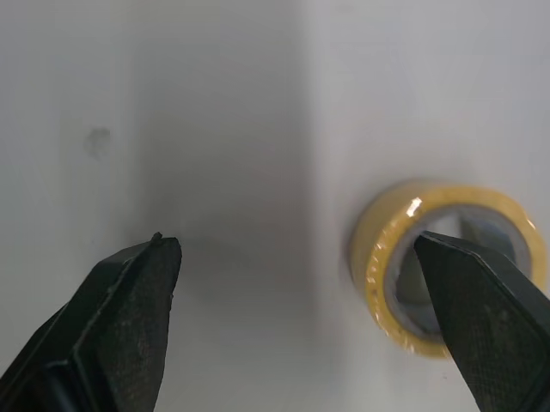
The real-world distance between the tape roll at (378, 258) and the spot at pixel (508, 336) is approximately 3.2cm.
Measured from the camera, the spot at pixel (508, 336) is 6.0cm away.
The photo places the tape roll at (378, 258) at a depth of 8.6cm.
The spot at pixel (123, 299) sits 6.2cm from the camera.
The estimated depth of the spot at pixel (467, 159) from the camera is 10.1cm.
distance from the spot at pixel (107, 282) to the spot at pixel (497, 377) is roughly 7.7cm
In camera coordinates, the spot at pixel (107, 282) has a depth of 6.4cm.
